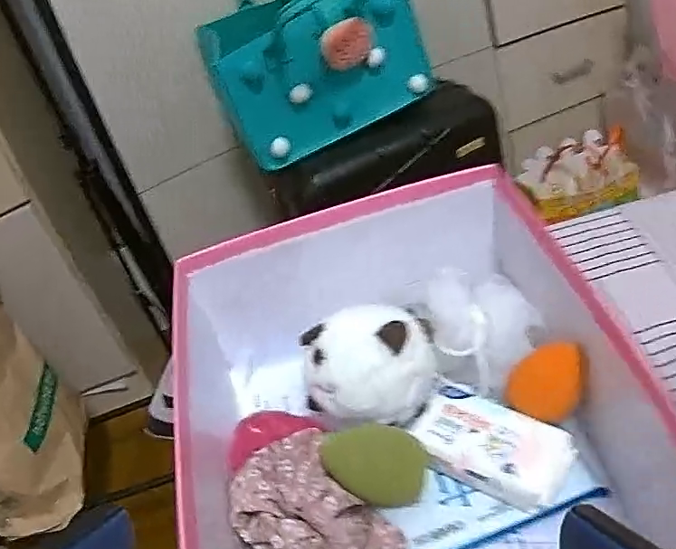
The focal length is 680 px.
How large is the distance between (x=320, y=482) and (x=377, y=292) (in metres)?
0.156

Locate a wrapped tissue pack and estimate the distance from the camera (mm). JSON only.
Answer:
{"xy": [492, 448], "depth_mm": 329}

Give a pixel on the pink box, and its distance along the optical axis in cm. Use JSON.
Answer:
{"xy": [189, 484], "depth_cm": 28.1}

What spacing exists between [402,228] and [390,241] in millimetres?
11

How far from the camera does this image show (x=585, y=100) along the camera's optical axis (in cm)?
134.2

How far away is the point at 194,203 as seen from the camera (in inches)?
44.10

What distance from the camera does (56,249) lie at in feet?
3.875

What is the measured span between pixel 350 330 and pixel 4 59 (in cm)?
102.9

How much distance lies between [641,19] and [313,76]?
30.28 inches

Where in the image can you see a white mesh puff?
(483,312)

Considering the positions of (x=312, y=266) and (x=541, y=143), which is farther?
(x=541, y=143)

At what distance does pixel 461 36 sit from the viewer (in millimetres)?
1159

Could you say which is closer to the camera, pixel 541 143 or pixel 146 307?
pixel 541 143

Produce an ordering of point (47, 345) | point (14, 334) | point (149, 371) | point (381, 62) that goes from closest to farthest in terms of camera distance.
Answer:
point (381, 62) < point (14, 334) < point (47, 345) < point (149, 371)

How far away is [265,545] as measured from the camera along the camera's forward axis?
1.029 feet

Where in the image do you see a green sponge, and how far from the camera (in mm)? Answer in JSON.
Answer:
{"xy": [375, 466], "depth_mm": 315}

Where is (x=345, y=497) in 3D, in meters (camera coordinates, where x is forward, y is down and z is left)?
(0.310, 0.106, -0.003)

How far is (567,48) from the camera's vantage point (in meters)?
1.253

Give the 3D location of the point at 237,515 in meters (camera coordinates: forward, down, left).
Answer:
(0.318, 0.119, 0.050)

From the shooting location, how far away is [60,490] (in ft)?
3.336

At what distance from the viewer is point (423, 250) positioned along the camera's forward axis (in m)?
0.426

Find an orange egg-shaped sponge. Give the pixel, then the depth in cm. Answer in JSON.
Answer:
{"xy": [547, 383], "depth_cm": 33.9}
